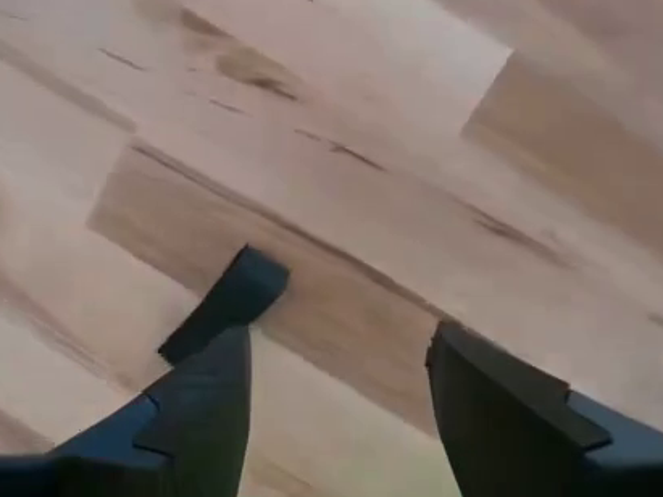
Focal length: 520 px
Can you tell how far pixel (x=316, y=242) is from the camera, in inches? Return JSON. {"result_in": 7.6}
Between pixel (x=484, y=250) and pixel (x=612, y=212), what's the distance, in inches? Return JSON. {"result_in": 1.8}
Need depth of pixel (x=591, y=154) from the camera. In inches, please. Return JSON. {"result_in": 7.3}
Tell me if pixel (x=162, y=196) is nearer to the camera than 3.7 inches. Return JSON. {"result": false}
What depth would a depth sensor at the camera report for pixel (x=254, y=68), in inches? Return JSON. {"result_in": 7.3}
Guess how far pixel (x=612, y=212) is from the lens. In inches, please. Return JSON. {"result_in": 7.4}
